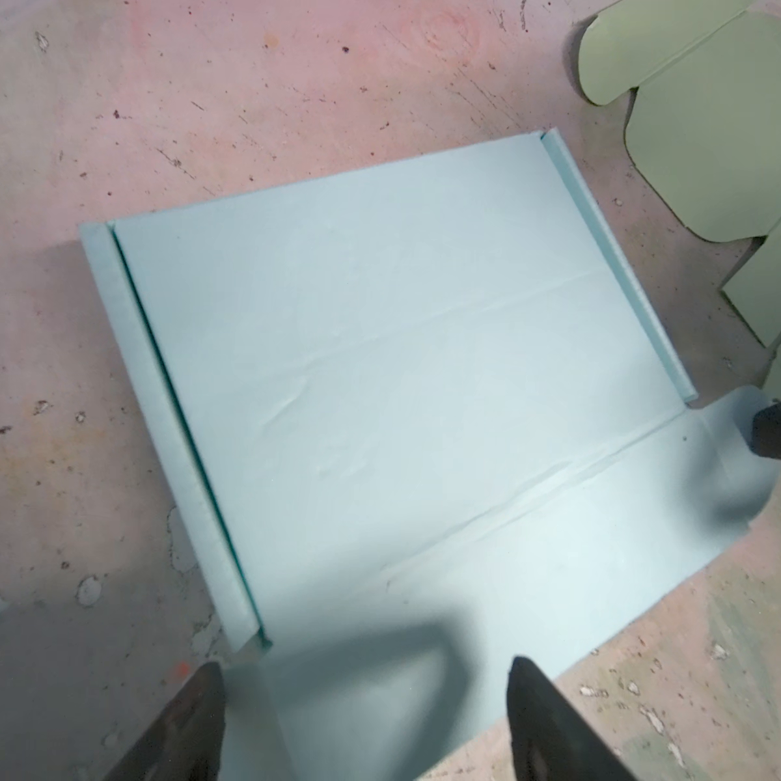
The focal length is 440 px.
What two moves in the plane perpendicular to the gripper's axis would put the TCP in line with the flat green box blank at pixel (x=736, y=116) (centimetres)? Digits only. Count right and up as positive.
(22.2, 12.4)

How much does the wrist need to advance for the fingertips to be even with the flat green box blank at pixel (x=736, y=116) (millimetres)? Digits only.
241

